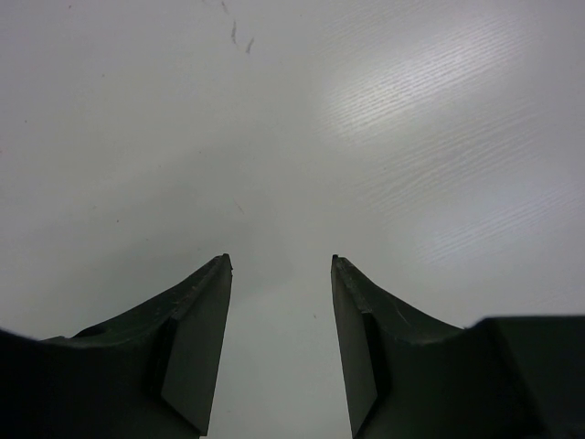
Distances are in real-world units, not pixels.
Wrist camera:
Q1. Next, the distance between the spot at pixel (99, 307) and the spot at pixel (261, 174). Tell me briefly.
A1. Estimated: 21.5 centimeters.

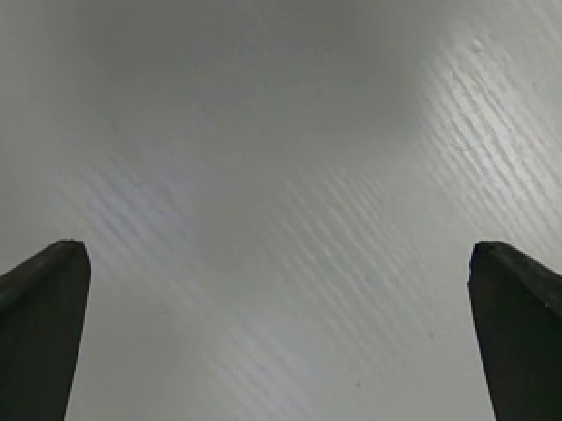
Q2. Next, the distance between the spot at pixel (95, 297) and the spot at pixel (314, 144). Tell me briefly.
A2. Estimated: 9.5 centimeters.

